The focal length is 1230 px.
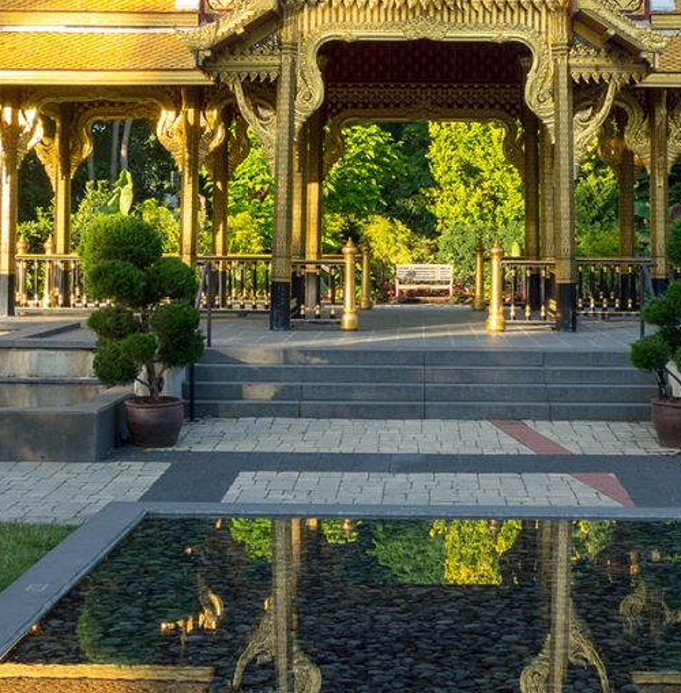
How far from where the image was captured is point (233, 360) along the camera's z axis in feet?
49.6

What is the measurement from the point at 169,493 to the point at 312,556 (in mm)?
2661

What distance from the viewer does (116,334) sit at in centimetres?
1255

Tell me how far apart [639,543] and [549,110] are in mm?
10776

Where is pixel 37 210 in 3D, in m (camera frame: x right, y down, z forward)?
(-9.35, -4.21, 38.40)

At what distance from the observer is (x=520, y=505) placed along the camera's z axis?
30.2 ft

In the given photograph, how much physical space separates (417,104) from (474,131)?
12.7m

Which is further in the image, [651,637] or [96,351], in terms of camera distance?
[96,351]

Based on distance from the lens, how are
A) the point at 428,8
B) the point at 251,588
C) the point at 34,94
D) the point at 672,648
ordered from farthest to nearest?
1. the point at 34,94
2. the point at 428,8
3. the point at 251,588
4. the point at 672,648

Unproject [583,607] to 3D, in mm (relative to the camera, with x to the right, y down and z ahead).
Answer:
(1263, 1358, 6381)

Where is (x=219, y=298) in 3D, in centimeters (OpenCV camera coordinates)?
(-210, -83, 2159)

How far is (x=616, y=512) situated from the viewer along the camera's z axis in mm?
8763

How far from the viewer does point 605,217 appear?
105 feet

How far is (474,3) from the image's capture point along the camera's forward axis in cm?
1729

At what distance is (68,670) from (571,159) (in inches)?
535

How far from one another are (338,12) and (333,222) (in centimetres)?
1492

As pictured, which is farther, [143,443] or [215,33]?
[215,33]

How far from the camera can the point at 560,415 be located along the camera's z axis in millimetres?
13986

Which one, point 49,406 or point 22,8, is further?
point 22,8

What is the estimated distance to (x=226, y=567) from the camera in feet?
24.0

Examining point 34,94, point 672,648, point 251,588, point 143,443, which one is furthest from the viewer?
point 34,94

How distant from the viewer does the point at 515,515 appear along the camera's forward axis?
8726mm

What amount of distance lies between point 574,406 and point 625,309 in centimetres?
774
